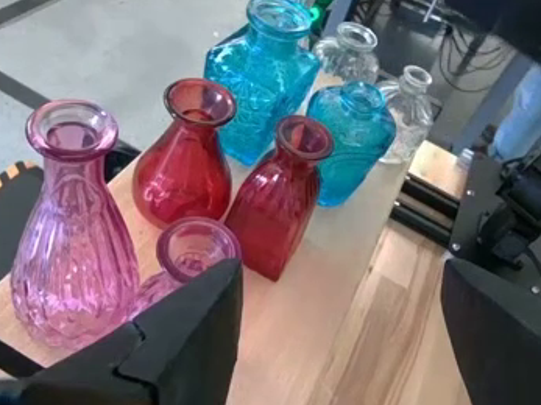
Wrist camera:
[request] If a laser pointer held at the taller pink vase at [74, 276] put its dot on the blue vase at [258, 64], in which direction across the image was it shining, left or right?
[reply] right
[request] If the ribbed red vase at [278, 192] and the taller pink vase at [74, 276] got mixed up and traded places, where would the taller pink vase at [74, 276] sit relative to the ribbed red vase at [278, 192] afterward, left or right?
[reply] right
[request] Turn the image a quarter turn anticlockwise: which of the blue vase at [258, 64] or the ribbed red vase at [278, 192] is then nearer the right-hand edge?
[reply] the ribbed red vase
[request] Which is safer from a crop that removes the top part of the photo, the ribbed red vase at [278, 192] or the blue vase at [258, 64]?
[reply] the ribbed red vase
[request] Looking through the wrist camera, on which side of the gripper would you not find the blue vase at [258, 64]: left or right?
[reply] right
